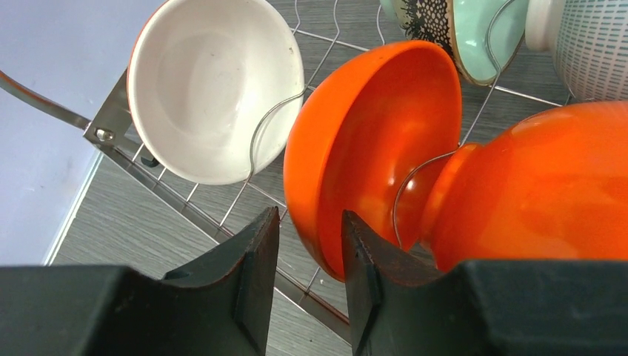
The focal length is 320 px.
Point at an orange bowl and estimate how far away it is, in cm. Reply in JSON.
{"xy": [378, 122], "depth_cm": 16.5}
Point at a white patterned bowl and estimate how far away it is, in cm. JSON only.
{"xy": [576, 29], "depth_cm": 13.3}
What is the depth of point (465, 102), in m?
0.235
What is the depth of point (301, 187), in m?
0.125
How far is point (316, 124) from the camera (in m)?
0.123
